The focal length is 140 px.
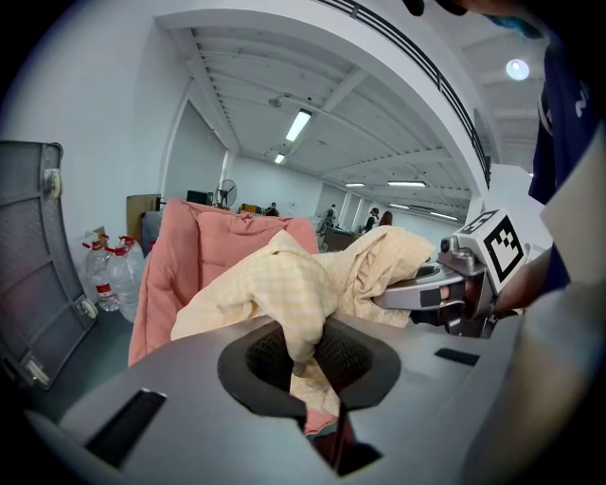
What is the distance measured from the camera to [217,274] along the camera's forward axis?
0.52 meters

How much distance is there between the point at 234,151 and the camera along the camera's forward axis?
4.68 meters

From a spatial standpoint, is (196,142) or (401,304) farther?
(196,142)

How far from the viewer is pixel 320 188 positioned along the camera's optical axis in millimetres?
5644

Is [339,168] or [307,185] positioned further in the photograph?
[307,185]

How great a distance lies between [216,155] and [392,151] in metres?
4.70

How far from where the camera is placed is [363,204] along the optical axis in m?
5.91

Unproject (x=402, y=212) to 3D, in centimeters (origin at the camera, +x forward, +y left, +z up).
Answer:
(616.1, -487.2, 142.0)

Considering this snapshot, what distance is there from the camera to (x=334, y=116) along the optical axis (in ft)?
6.08

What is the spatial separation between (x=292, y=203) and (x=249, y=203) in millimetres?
1765

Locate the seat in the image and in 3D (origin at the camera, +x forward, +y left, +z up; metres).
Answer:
(204, 250), at (0.499, 0.388, -0.036)

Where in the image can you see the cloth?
(285, 283)

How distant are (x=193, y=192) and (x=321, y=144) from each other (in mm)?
3320

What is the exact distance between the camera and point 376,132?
2.17m

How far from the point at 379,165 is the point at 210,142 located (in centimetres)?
458.2

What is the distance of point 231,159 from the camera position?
471.1 centimetres

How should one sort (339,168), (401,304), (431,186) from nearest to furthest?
(401,304)
(431,186)
(339,168)

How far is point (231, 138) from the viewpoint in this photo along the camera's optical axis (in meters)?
3.73

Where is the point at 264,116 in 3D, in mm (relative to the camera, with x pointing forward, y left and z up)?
(2547, 869, 2784)
